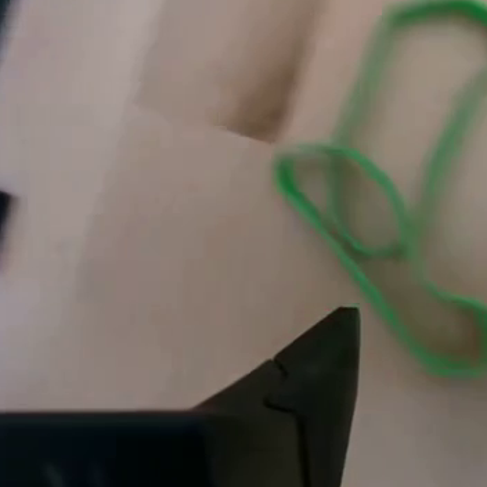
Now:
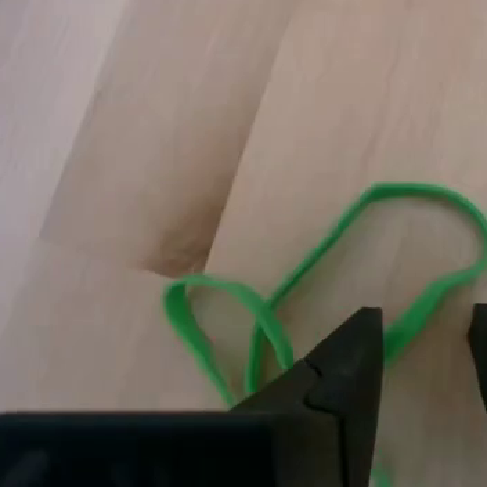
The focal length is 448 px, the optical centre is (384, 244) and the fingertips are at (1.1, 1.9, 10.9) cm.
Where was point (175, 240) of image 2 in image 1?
[254, 104]
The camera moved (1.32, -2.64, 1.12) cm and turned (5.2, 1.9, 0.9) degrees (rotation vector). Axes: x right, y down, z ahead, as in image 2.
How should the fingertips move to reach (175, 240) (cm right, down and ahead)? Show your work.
In image 1: (254, 104)
Lens distortion: small
With the camera's turn undone = (254, 104) rotated by (-5.2, -1.9, -0.9) degrees = (239, 148)
Disparity in y = 148 − 240 = -92 px
Pixels from centre = 148 − 244 = -96 px
Depth = (focal length × move down − pixels from centre × move ahead) / disparity = (448 × (-2.64) − (-96) × 1.12) / (-92) = (-1182.72 − (-107.52)) / (-92) = -1075.2 / (-92) = 11.7 cm
Right of the camera = (x − centre x) × depth / focal length = (175 − 384) × 11.7 / 448 = -5.5 cm
Down from the camera = (y − centre y) × depth / focal length = (240 − 244) × 11.7 / 448 = -0.1 cm
Offset = (right, down, depth) − fingertips = (-5.5, -0.1, 11.7) − (1.1, 1.9, 10.9) = (-6.6, -2.0, 0.8) cm
Between the fingers? no
